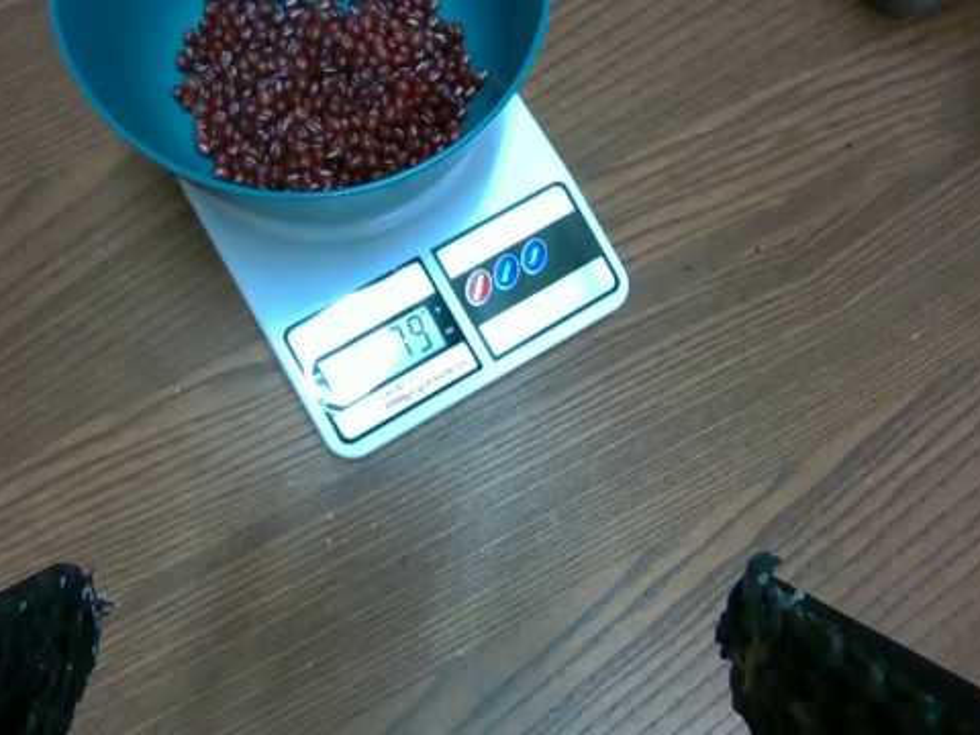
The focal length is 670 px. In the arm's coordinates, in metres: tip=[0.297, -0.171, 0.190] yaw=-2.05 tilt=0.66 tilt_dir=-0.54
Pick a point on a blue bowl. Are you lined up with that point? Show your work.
Blue bowl: at (117, 33)
Spot straight below the gripper: (399, 536)
Gap right in the picture ≈ -0.108 m
Gap up in the picture ≈ 0.185 m
Picture right, in the arm's axes = (cos(yaw), sin(yaw)) = (cos(-2.05), sin(-2.05)) = (-0.461, -0.887)
Picture up, in the arm's axes = (-sin(yaw), cos(yaw)) = (0.887, -0.461)
Move = gap right × picture right + gap up × picture up = -0.108 × (-0.461, -0.887) + 0.185 × (0.887, -0.461) = (0.214, 0.011) m
Target = tip + move = (0.297, -0.171) + (0.214, 0.011) = (0.511, -0.160) m
Distance to move = √(0.214² + 0.011²) = 0.214 m
Lined up (within 0.02 m)? 0.214 ≥ 0.02, so no
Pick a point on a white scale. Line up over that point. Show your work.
White scale: at (403, 319)
Spot straight below the gripper: (399, 536)
Gap right in the picture ≈ 0.000 m
Gap up in the picture ≈ 0.093 m
Picture right, in the arm's axes = (cos(yaw), sin(yaw)) = (cos(-2.05), sin(-2.05)) = (-0.461, -0.887)
Picture up, in the arm's axes = (-sin(yaw), cos(yaw)) = (0.887, -0.461)
Move = gap right × picture right + gap up × picture up = 0.000 × (-0.461, -0.887) + 0.093 × (0.887, -0.461) = (0.082, -0.043) m
Target = tip + move = (0.297, -0.171) + (0.082, -0.043) = (0.379, -0.214) m
Distance to move = √(0.082² + (-0.043)²) = 0.093 m
Already lined up (within 0.02 m)? 0.093 ≥ 0.02, so no
